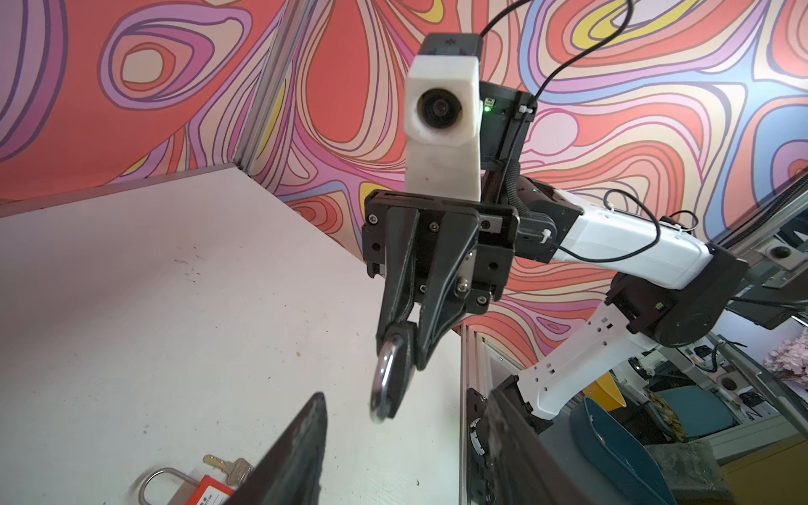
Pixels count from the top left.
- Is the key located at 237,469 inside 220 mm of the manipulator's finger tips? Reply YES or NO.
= NO
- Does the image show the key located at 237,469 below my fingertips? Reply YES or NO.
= YES
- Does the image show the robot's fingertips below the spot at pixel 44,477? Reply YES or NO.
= NO
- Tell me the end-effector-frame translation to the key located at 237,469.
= left 183 mm, down 253 mm, forward 116 mm
